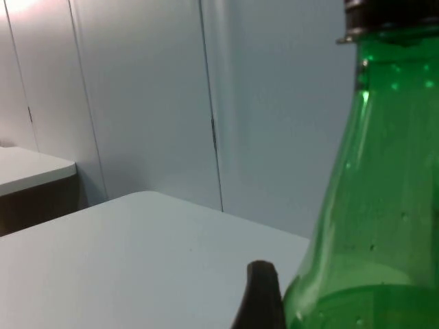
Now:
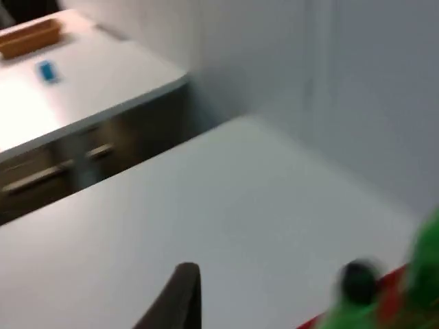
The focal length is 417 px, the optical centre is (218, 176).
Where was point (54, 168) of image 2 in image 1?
out of view
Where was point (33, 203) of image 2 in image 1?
out of view
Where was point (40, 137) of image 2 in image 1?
out of view
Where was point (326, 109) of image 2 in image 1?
[226, 137]
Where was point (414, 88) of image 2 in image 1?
[334, 60]
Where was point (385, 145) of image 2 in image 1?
[306, 160]
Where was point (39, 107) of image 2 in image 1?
out of view
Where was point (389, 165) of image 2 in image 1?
[315, 188]
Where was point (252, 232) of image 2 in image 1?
[118, 301]
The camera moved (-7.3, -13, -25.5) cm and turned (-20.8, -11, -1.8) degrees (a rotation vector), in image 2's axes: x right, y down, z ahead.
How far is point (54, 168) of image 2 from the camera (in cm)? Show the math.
Same point in image 1: out of view, so can't triangulate
Depth by eye ≈ 213.7 cm
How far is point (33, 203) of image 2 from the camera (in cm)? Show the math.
Same point in image 1: out of view, so can't triangulate
Depth by eye ≈ 201.6 cm
